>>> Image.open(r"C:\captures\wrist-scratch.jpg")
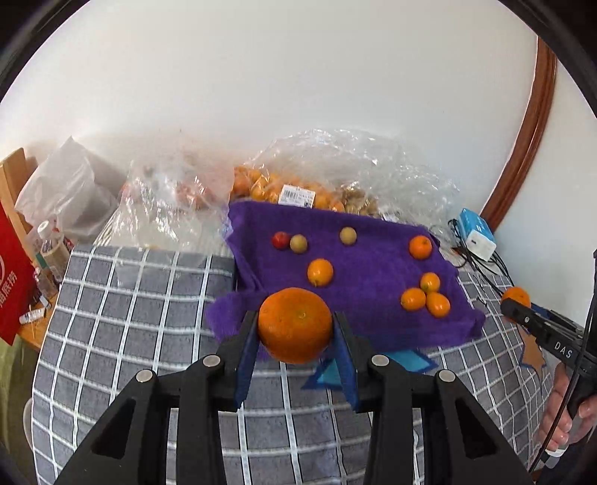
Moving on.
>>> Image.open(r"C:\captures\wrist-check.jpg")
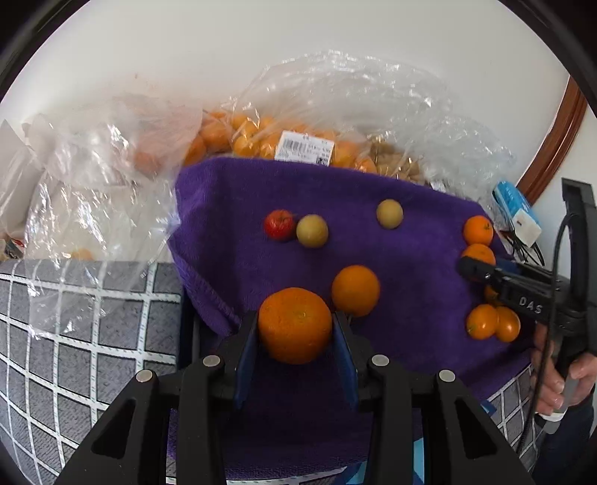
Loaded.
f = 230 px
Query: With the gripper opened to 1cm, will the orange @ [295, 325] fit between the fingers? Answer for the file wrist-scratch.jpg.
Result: No
